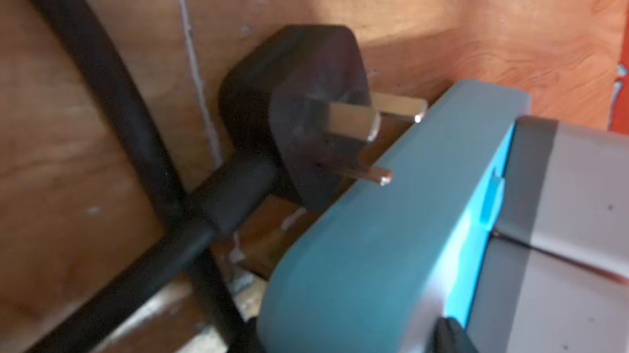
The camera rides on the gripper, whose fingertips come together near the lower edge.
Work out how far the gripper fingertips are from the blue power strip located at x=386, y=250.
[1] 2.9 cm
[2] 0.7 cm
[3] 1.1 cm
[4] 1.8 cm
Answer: 1
